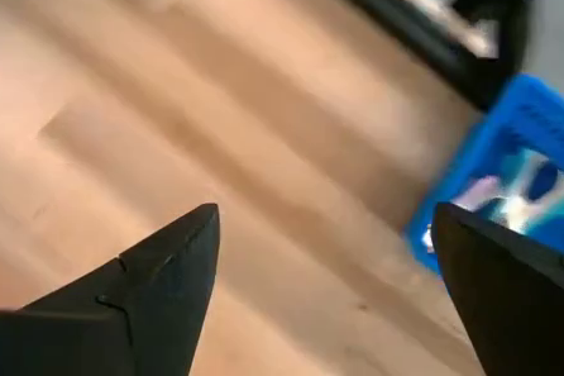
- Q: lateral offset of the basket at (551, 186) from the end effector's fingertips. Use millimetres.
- right: 152 mm
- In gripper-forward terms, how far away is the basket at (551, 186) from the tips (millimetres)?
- approximately 135 mm
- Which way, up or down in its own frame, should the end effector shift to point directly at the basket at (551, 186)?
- down
